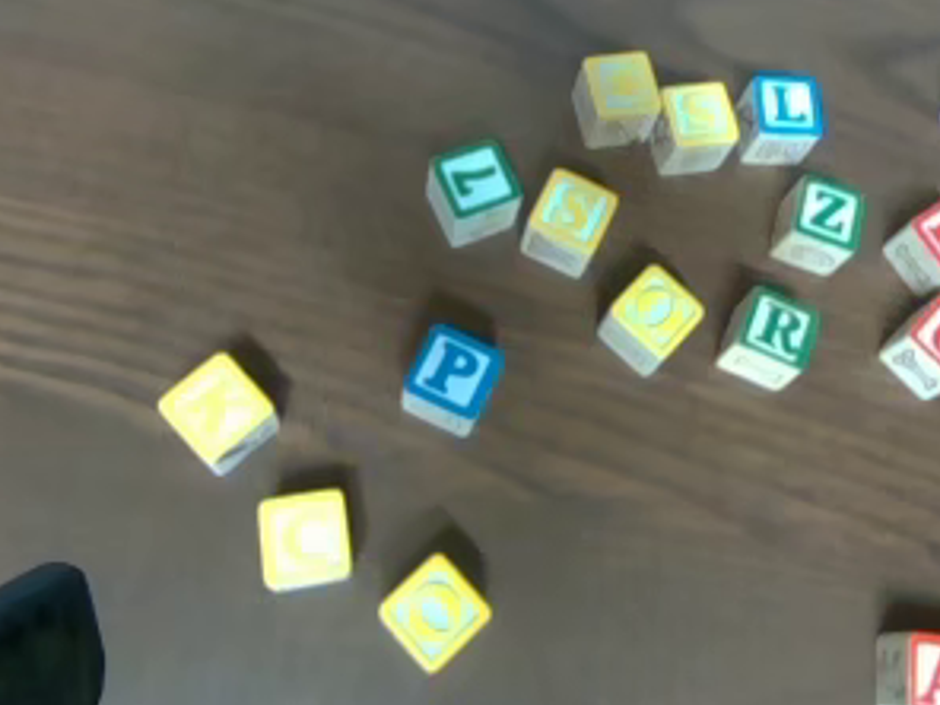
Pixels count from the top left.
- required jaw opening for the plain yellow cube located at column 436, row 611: 3.0cm.
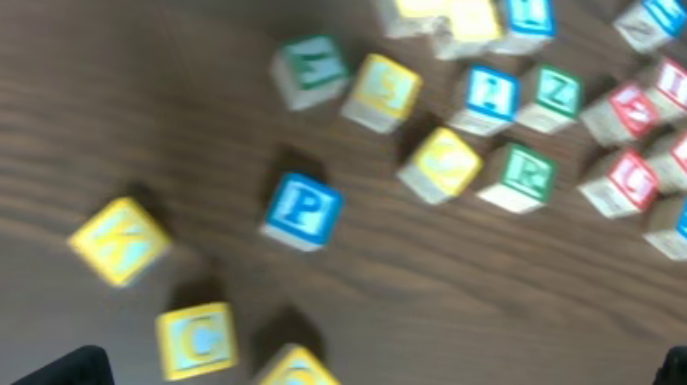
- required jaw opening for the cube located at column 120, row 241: 3.2cm.
